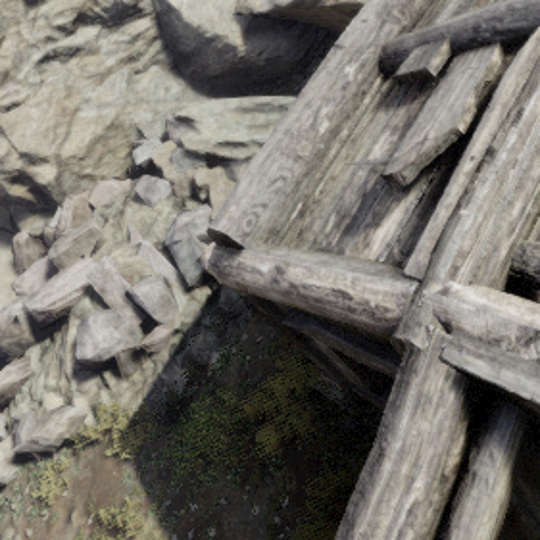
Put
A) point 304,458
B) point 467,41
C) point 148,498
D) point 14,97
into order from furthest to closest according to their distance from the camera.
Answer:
point 14,97 → point 148,498 → point 304,458 → point 467,41

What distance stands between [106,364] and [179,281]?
61.4 inches

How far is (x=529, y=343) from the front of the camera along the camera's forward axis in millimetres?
2860

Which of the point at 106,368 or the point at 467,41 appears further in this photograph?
the point at 106,368

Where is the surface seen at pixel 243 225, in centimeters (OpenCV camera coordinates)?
(-22, -38, 490)

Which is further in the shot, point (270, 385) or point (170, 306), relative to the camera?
point (170, 306)

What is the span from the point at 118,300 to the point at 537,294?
7.11 m

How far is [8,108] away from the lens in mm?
11115

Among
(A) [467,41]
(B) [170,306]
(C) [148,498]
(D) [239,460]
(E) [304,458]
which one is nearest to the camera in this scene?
(A) [467,41]

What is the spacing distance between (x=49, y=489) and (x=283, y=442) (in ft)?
12.8

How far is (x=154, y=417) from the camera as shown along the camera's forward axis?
905 cm

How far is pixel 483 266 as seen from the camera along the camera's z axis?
128 inches

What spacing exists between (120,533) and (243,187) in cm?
547

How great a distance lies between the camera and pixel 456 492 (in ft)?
10.2

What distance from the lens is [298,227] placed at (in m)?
4.91

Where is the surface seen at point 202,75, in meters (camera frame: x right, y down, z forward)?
(-1.35, -3.88, 11.69)

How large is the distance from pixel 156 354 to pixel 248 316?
1.51m

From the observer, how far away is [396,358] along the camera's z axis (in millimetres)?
4261

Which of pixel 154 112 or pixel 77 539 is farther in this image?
pixel 154 112

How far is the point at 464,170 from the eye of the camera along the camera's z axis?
140 inches

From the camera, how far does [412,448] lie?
10.2ft

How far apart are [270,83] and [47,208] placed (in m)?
5.02

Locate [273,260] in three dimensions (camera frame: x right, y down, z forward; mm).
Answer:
(20, -103, 4542)
